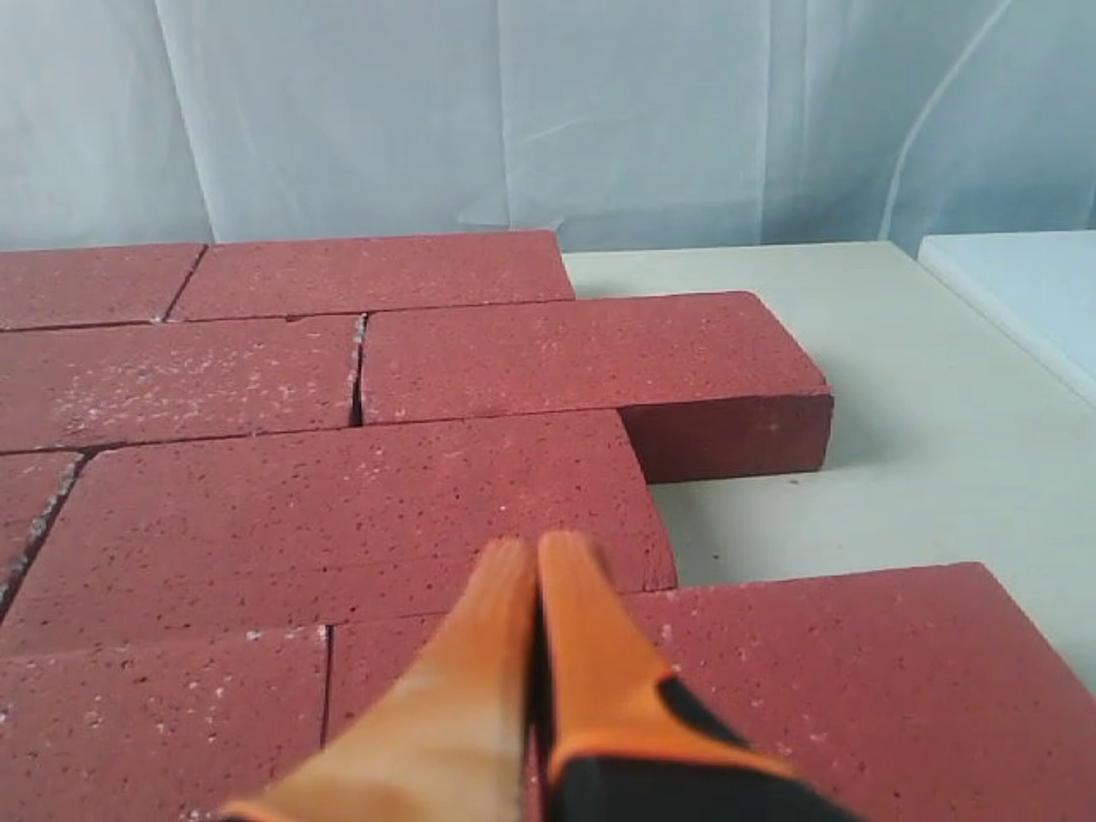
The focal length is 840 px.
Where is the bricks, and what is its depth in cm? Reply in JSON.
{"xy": [327, 516], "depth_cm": 33.9}
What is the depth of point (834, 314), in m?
0.60
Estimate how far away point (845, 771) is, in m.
0.24
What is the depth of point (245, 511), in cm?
34.1
